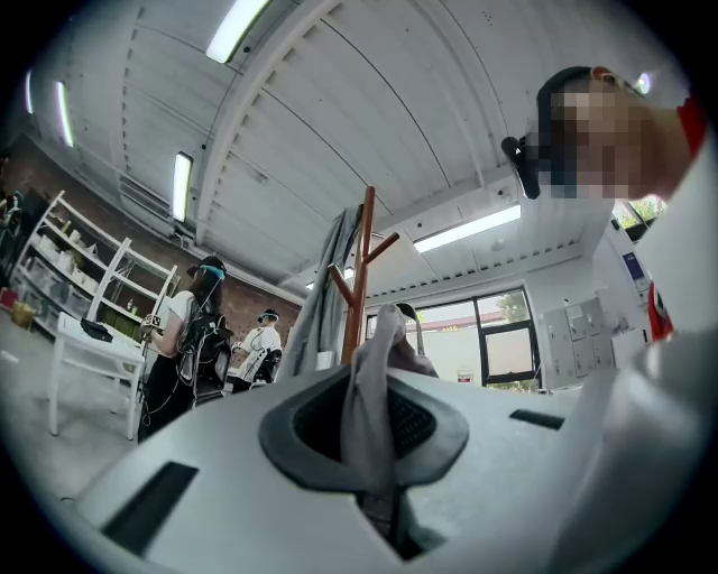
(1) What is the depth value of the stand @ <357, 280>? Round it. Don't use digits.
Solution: Thirty-six centimetres
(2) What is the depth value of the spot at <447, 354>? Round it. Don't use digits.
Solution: Two hundred eighty-seven centimetres
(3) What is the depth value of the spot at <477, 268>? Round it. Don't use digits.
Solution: Two hundred seventy centimetres
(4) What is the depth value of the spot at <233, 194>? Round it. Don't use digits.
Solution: One hundred seventy-eight centimetres
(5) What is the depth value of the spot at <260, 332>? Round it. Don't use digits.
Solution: One hundred seventy centimetres
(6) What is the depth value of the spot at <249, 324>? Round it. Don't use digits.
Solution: Three hundred eighteen centimetres
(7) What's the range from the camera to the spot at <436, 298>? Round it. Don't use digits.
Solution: Three hundred twenty-one centimetres
